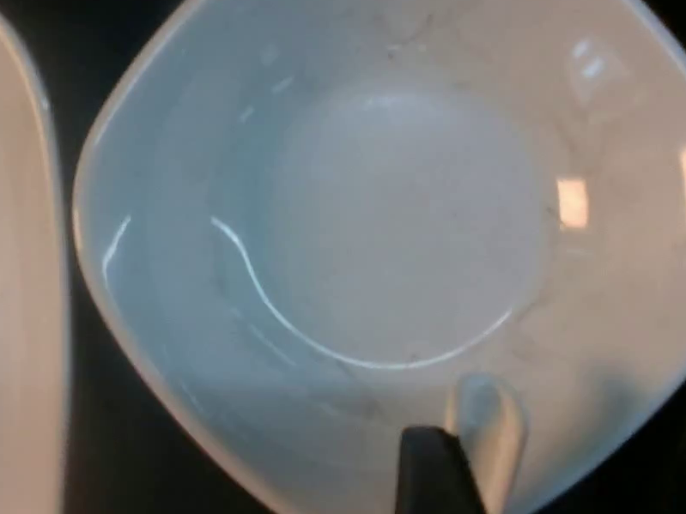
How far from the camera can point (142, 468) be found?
18.6 centimetres

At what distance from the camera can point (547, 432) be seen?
0.17 meters

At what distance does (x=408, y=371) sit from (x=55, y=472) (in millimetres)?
88

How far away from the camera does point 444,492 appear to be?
95mm

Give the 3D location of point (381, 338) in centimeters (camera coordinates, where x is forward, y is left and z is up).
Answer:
(18.7, -0.9, -2.0)

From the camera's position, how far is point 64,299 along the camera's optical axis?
7.00 inches

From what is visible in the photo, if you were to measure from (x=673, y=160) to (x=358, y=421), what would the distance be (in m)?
0.09

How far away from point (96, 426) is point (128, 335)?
0.04m

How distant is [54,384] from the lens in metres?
0.18

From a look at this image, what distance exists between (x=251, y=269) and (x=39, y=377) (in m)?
0.06

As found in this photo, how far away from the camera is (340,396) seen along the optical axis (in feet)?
0.60

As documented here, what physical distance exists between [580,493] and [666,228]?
63 millimetres

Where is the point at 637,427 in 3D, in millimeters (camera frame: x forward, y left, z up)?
(167, -61, -36)

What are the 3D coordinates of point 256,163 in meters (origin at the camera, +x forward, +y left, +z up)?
(0.185, 0.021, 0.022)

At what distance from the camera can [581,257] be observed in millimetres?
183

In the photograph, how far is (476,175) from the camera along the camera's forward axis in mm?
186

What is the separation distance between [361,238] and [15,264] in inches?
3.27

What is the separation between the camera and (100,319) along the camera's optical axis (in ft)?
0.60
